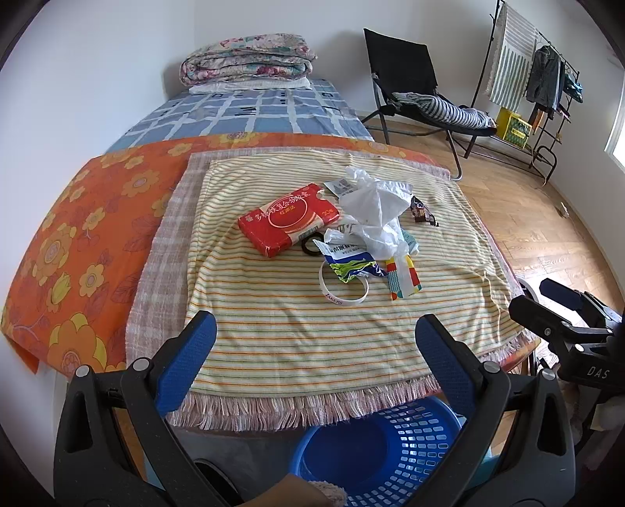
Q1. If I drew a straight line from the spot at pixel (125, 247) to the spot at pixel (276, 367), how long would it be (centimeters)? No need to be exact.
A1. 32

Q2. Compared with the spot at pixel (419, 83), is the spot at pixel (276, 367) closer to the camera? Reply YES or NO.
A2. YES

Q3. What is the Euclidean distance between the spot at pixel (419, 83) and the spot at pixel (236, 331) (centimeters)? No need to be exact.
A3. 176

